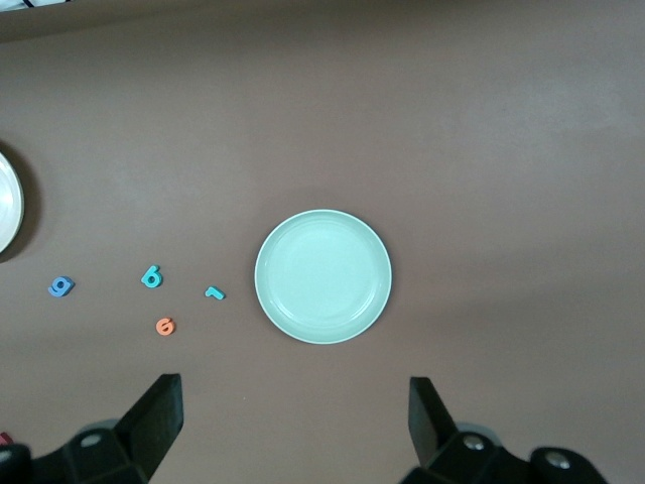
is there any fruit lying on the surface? no, no fruit here
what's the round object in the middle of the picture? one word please plate
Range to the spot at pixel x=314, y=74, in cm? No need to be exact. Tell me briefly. Maybe 57 cm.
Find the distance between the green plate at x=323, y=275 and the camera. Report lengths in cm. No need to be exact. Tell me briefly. 59 cm, roughly.
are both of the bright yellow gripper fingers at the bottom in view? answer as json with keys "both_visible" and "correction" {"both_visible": true, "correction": "the gripper fingers are black, not bright yellow"}
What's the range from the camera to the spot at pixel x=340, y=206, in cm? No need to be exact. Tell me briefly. About 58 cm from the camera.
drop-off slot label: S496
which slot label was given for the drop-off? slot S496
